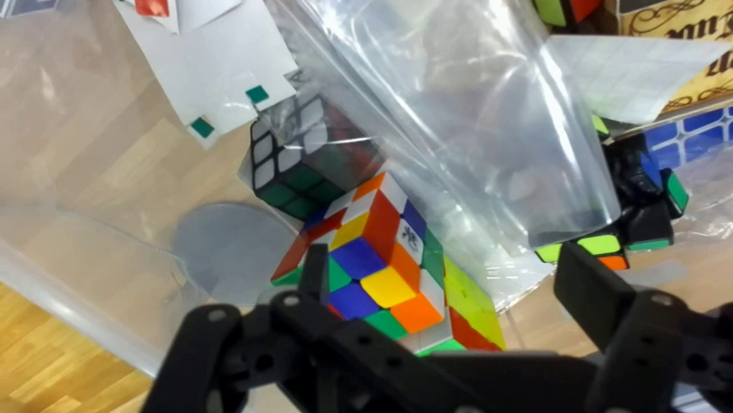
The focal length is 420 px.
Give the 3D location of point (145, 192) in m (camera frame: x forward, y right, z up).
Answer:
(0.437, -0.229, 0.017)

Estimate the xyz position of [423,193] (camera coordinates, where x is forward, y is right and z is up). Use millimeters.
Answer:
(220, 30, 8)

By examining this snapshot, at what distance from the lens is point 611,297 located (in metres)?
0.127

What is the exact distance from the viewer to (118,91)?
37.9cm

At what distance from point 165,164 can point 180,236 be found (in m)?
0.086

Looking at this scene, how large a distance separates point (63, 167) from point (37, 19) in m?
0.139

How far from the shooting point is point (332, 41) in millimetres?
189

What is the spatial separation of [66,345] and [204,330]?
0.617 m

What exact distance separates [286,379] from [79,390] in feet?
2.258

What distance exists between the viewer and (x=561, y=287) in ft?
0.515

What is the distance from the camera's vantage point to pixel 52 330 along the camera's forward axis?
55.6 cm

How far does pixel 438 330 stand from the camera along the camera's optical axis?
0.654 ft

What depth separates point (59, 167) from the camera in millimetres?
421

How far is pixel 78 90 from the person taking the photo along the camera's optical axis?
38.0 centimetres

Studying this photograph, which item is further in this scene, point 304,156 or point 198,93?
point 304,156

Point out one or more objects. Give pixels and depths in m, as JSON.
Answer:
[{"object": "black-framed cube", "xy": [291, 155], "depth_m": 0.210}]

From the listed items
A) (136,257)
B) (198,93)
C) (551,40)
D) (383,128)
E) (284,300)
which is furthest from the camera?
(136,257)

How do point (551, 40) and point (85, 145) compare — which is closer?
point (551, 40)
